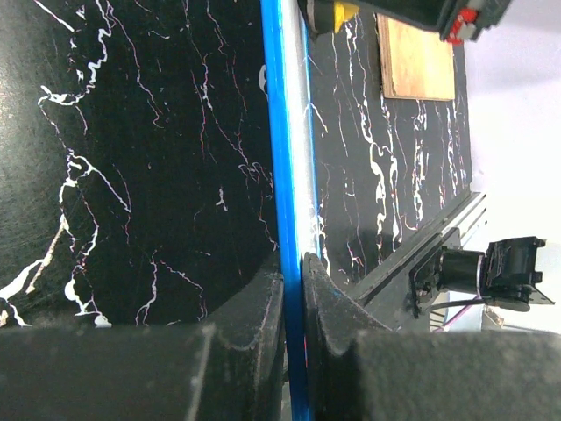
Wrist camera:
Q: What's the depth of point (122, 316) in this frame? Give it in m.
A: 0.203 meters
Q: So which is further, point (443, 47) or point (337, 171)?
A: point (443, 47)
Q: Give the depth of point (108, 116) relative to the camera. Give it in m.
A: 0.195 meters
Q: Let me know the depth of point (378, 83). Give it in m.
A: 0.412 meters
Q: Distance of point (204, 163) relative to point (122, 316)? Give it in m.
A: 0.100 meters
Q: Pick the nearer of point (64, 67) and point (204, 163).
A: point (64, 67)
